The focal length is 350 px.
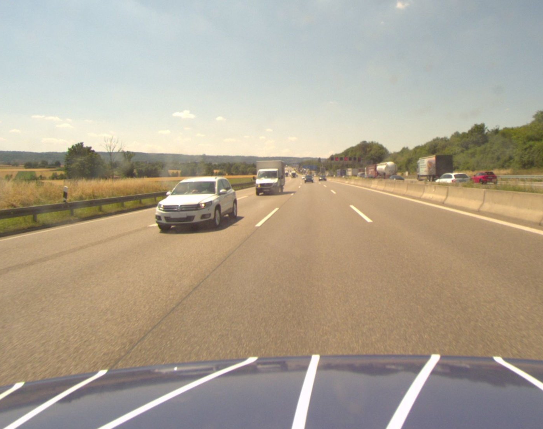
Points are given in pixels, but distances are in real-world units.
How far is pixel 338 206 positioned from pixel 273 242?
30.7ft

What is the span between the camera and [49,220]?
50.1ft

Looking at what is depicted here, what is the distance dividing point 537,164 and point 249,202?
53.4 meters

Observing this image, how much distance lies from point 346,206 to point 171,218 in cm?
926

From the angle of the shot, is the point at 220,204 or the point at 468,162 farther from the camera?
the point at 468,162

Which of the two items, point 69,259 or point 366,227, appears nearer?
point 69,259

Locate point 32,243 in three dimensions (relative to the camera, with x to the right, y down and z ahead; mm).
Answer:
(-6759, 752, 11374)

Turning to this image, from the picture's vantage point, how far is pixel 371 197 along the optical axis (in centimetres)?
2261

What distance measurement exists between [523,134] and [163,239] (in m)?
78.0

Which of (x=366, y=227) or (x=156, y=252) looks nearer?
(x=156, y=252)

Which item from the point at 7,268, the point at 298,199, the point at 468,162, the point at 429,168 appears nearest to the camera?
the point at 7,268

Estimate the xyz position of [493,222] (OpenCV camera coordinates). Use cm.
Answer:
(694, 25, 1028)

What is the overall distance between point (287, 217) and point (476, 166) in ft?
230

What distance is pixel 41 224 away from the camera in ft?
47.9

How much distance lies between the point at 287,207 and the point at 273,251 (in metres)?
10.5

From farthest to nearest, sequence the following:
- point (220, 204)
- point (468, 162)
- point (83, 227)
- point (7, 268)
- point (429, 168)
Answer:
point (468, 162), point (429, 168), point (83, 227), point (220, 204), point (7, 268)

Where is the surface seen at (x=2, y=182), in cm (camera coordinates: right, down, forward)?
(-1221, -161, 1808)

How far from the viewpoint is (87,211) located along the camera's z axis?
18182mm

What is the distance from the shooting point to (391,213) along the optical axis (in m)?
13.8

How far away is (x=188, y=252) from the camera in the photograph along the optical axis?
8590 mm

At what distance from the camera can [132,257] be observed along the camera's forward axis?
8475mm

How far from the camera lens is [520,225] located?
30.1 ft

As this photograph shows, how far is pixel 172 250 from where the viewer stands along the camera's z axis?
29.4 feet
